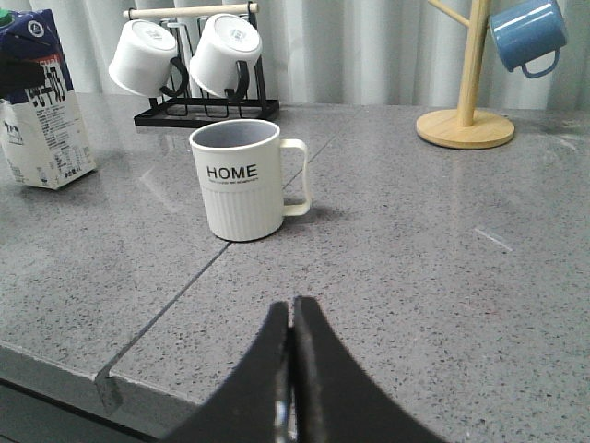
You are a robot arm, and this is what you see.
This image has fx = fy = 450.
1. Out of the point at 199,254 and the point at 547,102, which is closer in?
the point at 199,254
2. Measured from the camera, is the point at 53,266 farther than the point at 451,128?
no
3. What is the depth value of the point at 508,84?
roughly 71.4 cm
4. I need to know if the point at 208,293 is closer than 50 cm to the camera.
yes
5. Tell me the distance between the camera and the point at 540,372.
roughly 28.1 cm
6. Estimate the distance that separates the point at 53,266 and the point at 508,84.
roughly 67.6 cm
7. I'd like to know the distance between the point at 208,293 and the point at 540,372.
roughly 24.1 cm
